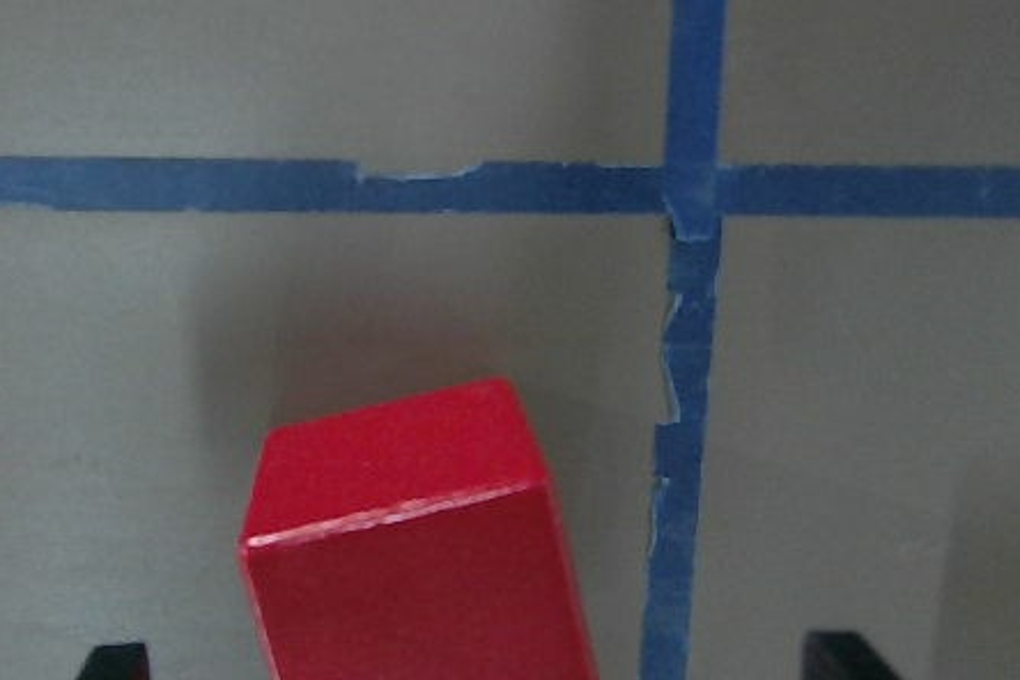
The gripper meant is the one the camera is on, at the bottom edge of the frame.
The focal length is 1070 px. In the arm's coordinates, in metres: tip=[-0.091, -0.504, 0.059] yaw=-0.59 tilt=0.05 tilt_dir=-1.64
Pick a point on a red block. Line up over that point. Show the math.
Red block: at (407, 563)
Spot straight below the gripper: (467, 657)
Gap right in the image ~ -0.008 m
Gap up in the image ~ 0.016 m
Image right, in the arm's axes = (cos(yaw), sin(yaw)) = (cos(-0.59), sin(-0.59)) = (0.831, -0.556)
Image up, in the arm's axes = (-sin(yaw), cos(yaw)) = (0.556, 0.831)
Move = gap right * image right + gap up * image up = -0.008 * (0.831, -0.556) + 0.016 * (0.556, 0.831) = (0.002, 0.018) m
Target = tip + move = (-0.091, -0.504) + (0.002, 0.018) = (-0.089, -0.486) m
Length of the move = sqrt(0.002**2 + 0.018**2) = 0.018 m
Already lined up (within 0.02 m)? 0.018 < 0.02, so yes
